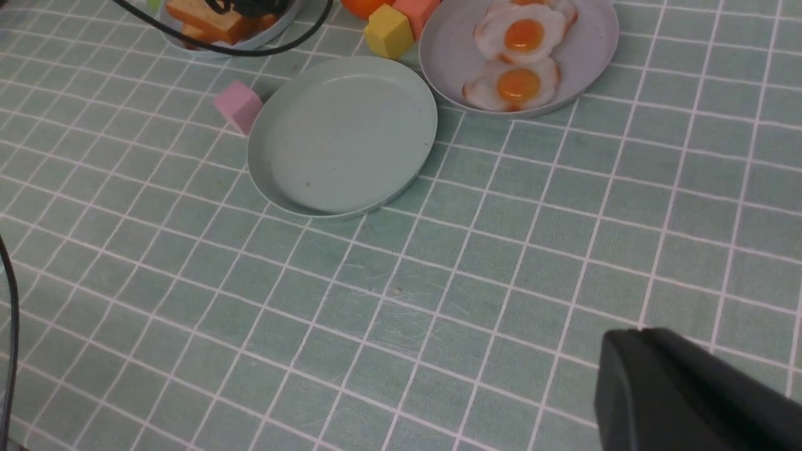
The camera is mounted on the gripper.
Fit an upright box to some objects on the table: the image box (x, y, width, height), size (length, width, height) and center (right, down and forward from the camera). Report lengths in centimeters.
1. light blue plate: [247, 56, 190, 161]; [17.9, 17.7, 1.8]; [-5.6, -8.9, 56.2] cm

